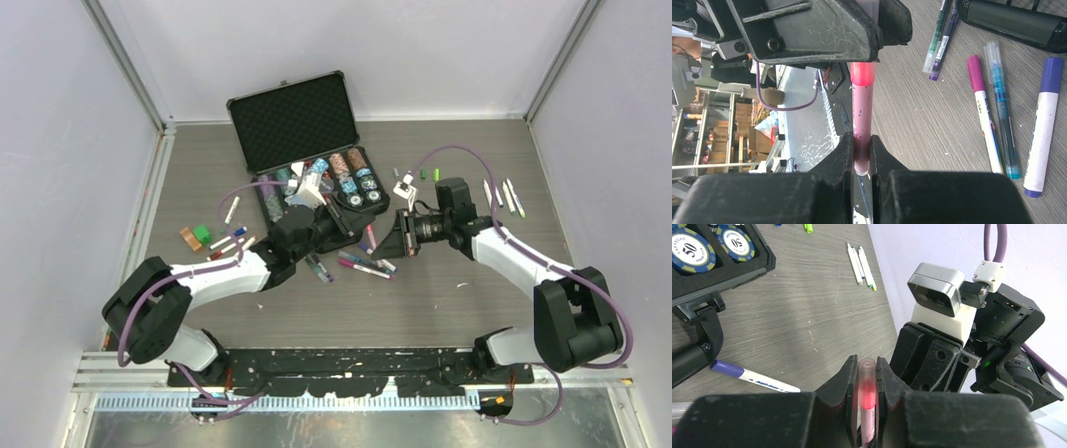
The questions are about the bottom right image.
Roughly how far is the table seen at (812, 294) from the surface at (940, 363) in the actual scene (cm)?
Around 28.2 centimeters.
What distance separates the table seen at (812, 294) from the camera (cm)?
Close to 37.4 centimeters.
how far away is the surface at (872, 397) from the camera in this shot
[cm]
It's about 13.2 centimeters away.
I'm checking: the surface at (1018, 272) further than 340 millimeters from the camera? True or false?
true
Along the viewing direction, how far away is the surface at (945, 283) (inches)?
The camera is 6.2 inches from the surface at (945, 283).
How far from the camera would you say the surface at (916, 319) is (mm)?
About 204 millimeters.
